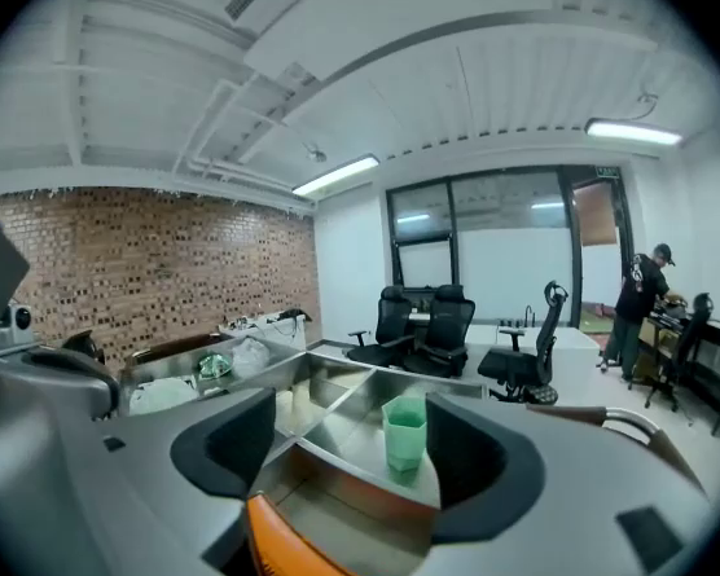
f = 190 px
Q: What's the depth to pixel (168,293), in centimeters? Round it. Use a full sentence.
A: The z-distance from the camera to pixel (168,293) is 158cm.
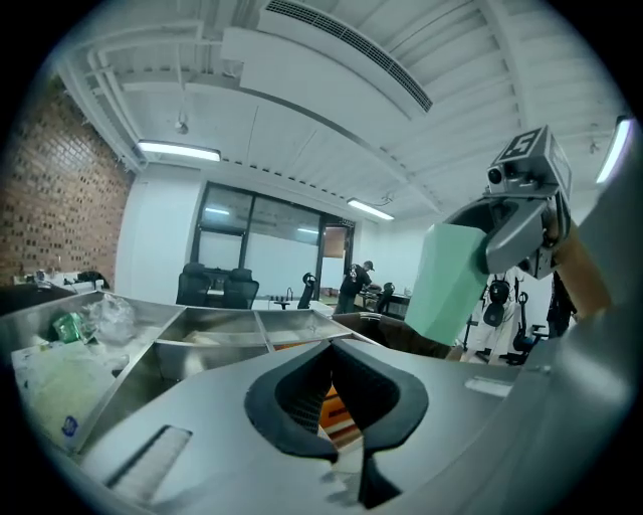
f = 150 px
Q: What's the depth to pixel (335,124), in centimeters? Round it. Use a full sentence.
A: The z-distance from the camera to pixel (335,124) is 132cm.
